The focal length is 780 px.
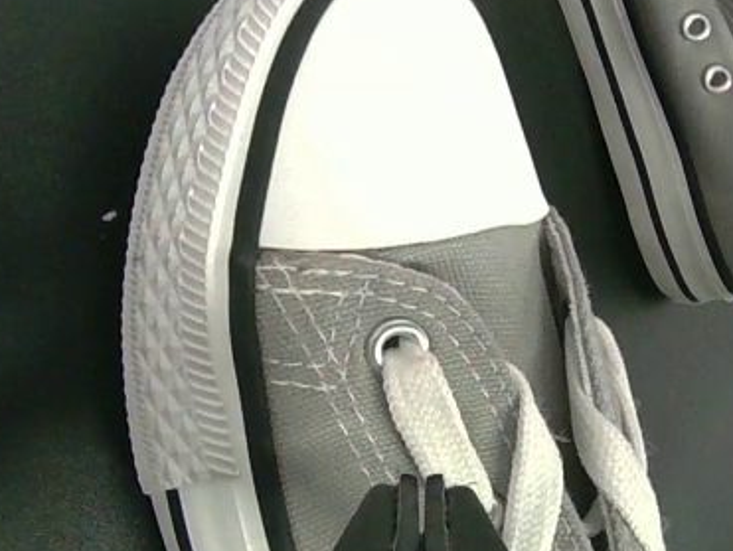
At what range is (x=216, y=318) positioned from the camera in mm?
110

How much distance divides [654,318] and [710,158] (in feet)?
0.217

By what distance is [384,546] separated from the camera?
0.242ft

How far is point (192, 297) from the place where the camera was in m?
0.111

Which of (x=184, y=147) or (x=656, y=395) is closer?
(x=184, y=147)

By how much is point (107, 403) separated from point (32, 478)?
0.016 meters

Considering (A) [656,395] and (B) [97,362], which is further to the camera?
(A) [656,395]

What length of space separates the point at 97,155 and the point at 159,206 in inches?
0.90

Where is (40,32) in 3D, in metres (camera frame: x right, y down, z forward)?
(-0.052, -0.039, 0.126)

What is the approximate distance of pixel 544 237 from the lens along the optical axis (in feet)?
0.467

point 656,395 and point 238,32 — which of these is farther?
point 656,395

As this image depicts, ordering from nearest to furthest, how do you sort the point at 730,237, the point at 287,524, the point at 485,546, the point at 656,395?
the point at 485,546 → the point at 287,524 → the point at 730,237 → the point at 656,395

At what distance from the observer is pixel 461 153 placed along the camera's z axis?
136mm

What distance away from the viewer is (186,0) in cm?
14.7

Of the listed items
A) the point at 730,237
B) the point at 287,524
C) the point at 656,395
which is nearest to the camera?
the point at 287,524

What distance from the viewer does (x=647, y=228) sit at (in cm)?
25.9

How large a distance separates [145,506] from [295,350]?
4.0 centimetres

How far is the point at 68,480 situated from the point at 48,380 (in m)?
0.016

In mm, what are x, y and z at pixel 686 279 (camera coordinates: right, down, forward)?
(111, 1, 262)

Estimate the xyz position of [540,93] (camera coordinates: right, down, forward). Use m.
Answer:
(0.054, -0.056, 0.236)

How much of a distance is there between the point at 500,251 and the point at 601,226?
13.4 centimetres

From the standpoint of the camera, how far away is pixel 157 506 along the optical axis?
120mm

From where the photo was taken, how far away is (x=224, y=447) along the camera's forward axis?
4.34 inches
